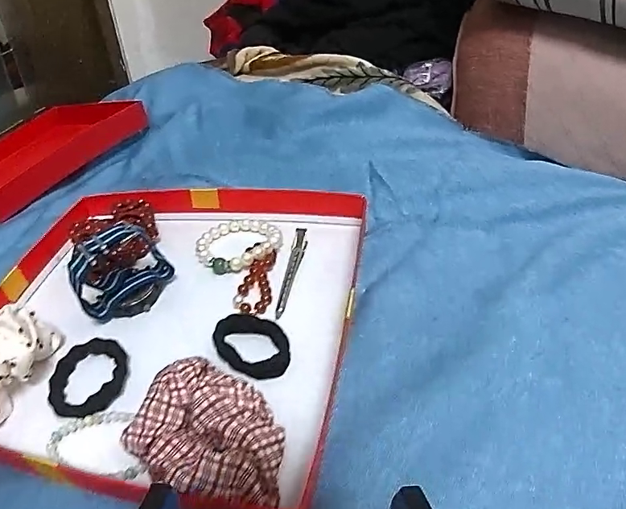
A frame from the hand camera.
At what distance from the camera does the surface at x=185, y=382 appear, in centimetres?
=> 24.2
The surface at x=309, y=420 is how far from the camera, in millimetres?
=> 251
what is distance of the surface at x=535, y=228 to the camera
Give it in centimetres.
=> 39.4
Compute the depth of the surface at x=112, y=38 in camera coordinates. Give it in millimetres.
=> 1065
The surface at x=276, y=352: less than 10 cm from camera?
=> No
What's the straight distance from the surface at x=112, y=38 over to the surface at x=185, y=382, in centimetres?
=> 110.6
